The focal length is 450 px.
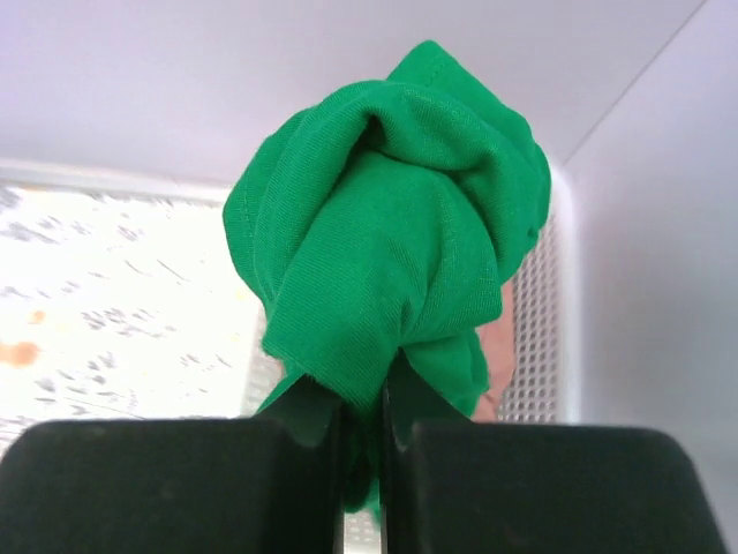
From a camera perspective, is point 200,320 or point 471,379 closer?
point 471,379

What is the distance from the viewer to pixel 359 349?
0.304 feet

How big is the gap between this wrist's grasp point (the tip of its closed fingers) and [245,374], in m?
0.327

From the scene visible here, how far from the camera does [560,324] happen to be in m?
0.373

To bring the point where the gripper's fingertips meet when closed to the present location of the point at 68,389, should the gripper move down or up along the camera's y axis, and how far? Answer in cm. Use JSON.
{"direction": "down", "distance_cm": 8.4}

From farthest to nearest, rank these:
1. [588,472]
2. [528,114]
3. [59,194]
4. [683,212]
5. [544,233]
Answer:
[59,194]
[544,233]
[528,114]
[683,212]
[588,472]

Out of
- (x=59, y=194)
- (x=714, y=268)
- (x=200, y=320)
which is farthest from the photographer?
(x=59, y=194)

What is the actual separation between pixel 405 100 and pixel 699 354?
0.245m

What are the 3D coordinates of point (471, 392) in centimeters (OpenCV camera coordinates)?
(3.1, 3.4, 13.7)

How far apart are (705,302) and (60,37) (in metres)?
0.469

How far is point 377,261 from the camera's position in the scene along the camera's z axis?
9.9cm

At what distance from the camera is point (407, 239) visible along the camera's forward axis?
0.340 ft

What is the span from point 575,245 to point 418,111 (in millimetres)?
322

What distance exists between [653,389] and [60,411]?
495 mm

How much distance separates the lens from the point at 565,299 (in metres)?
0.374

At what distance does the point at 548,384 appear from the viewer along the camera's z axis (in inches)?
14.83

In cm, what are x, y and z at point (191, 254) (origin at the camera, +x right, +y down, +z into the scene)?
(-18.8, -2.9, 47.9)

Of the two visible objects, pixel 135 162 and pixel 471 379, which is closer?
pixel 471 379

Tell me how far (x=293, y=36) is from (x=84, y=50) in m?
0.167

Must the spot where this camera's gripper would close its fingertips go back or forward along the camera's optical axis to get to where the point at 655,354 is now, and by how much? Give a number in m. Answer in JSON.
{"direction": "forward", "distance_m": 0.138}

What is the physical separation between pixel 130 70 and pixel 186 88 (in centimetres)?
4.3

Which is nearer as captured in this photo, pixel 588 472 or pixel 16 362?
pixel 588 472

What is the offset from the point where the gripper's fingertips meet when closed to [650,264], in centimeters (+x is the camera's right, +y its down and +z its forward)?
(18.9, -3.1, 14.9)

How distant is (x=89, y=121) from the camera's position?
42.5 cm

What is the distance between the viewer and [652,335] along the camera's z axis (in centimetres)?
29.1

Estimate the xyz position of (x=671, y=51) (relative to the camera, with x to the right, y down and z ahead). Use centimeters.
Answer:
(20.0, -15.3, 29.7)

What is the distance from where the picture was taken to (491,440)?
33mm
